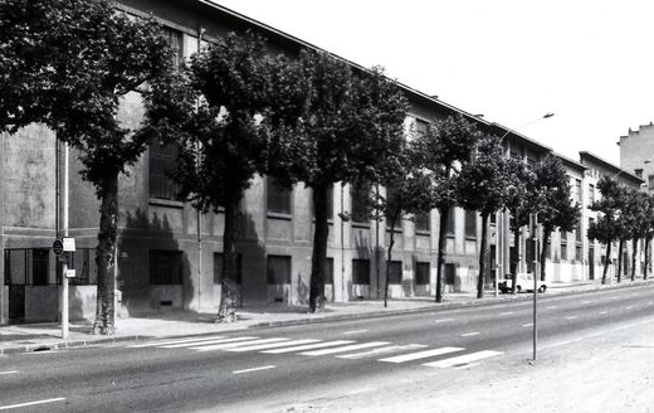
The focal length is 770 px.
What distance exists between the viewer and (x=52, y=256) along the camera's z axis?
27.5 metres

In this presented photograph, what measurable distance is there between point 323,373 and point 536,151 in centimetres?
6243

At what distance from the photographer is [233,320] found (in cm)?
2507

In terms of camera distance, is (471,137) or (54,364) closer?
(54,364)

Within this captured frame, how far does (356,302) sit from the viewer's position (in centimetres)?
3947

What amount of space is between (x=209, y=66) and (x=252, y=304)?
12.7 meters

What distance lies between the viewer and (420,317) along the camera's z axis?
28.9m

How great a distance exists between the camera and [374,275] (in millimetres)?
44231

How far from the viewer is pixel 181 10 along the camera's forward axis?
3032 cm

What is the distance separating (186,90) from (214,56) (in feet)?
10.4

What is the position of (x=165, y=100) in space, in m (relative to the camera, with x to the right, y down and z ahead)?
(-4.54, -2.99, 21.52)

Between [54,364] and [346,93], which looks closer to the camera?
[54,364]

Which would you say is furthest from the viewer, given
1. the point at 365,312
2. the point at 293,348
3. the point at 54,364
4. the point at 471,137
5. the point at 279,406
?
the point at 471,137

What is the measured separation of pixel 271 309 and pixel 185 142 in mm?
9826

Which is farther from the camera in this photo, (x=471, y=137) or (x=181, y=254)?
(x=471, y=137)

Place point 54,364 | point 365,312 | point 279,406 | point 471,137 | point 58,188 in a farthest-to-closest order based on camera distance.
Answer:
point 471,137, point 365,312, point 58,188, point 54,364, point 279,406

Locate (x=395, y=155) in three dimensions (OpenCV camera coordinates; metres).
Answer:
(2.78, -2.07, 31.55)

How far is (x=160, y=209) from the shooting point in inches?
1138

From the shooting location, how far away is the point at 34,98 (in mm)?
16884

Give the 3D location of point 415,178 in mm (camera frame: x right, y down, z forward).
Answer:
(4318, -1378, 37826)

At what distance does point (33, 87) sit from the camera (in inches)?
651

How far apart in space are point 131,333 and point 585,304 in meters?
24.2

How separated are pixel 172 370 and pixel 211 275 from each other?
59.8ft
